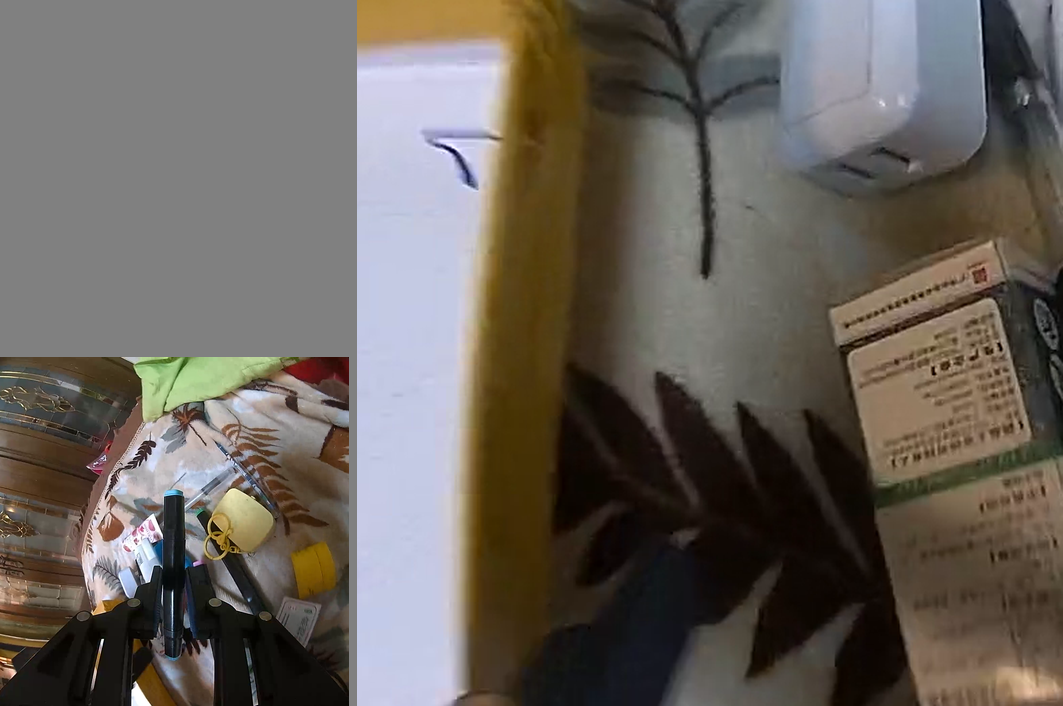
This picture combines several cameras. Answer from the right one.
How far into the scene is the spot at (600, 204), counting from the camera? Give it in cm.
17.2 centimetres
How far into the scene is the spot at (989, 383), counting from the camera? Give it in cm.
11.9 centimetres
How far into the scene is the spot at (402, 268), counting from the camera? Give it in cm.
16.2 centimetres
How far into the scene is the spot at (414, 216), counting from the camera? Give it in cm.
16.4 centimetres
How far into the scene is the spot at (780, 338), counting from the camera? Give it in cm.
16.3 centimetres
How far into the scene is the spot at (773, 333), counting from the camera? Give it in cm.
16.4 centimetres
